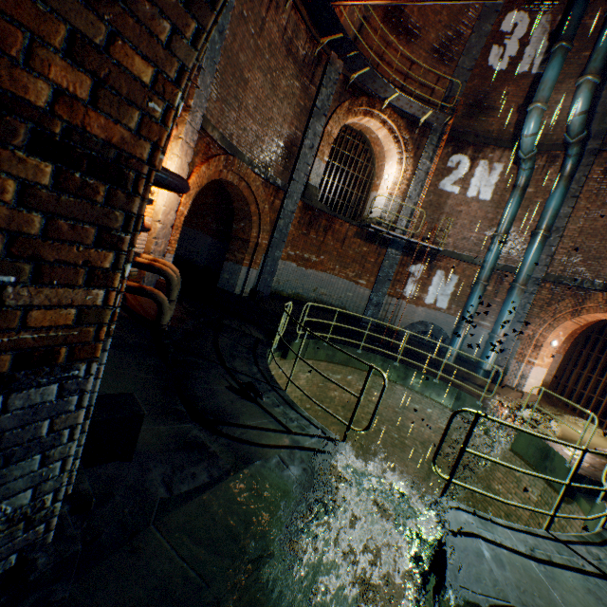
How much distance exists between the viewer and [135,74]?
1.18 meters

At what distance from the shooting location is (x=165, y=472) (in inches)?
104

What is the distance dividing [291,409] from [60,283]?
164 inches

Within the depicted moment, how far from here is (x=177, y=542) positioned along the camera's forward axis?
2.33 m

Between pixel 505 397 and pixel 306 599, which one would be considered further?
pixel 505 397

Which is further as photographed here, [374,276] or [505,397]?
[374,276]

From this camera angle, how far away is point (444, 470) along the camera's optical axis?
405 inches

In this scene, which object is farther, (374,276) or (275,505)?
(374,276)

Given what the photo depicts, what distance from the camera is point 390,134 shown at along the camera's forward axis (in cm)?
1330

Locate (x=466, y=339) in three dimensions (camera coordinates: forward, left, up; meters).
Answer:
(13.25, -7.10, -1.55)

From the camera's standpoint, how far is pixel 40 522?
1.58m

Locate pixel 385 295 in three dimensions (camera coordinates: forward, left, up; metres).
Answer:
(14.18, -3.83, 0.38)

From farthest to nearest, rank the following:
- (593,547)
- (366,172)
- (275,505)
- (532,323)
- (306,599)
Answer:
1. (366,172)
2. (532,323)
3. (593,547)
4. (275,505)
5. (306,599)

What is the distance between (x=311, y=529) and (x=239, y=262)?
9.64 meters

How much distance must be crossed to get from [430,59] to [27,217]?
54.1 feet

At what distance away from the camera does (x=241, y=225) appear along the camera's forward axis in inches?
448

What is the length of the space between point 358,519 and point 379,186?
603 inches

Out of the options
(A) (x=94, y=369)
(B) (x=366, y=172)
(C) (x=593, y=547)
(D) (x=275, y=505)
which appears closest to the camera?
(A) (x=94, y=369)

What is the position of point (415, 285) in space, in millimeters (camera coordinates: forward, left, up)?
(14125, -5231, 817)

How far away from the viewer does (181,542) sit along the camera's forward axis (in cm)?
234

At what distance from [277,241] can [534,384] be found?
11.5 m

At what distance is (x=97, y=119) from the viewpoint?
1.15 meters

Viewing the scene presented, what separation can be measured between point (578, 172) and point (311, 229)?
1022cm
